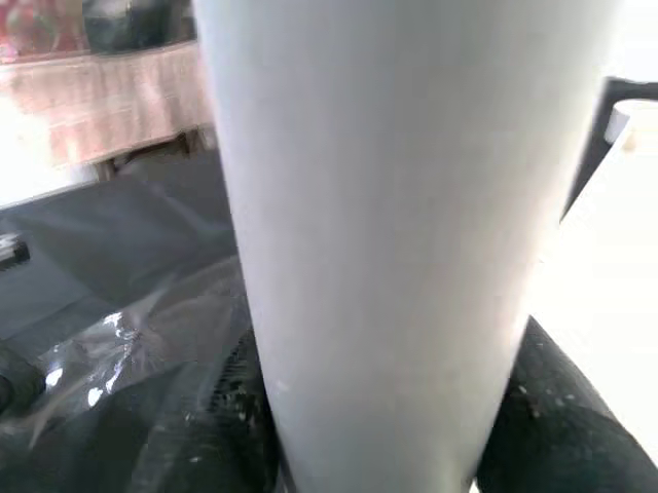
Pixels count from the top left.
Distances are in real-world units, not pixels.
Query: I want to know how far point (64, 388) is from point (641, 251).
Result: 31.9 cm
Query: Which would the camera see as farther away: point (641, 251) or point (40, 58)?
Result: Point (40, 58)
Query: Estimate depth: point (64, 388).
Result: 22.0 cm
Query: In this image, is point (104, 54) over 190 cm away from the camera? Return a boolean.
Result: False
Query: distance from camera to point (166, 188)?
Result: 38.2 cm
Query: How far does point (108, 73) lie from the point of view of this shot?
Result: 79.7 cm
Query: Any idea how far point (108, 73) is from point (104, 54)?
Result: 3.4 cm
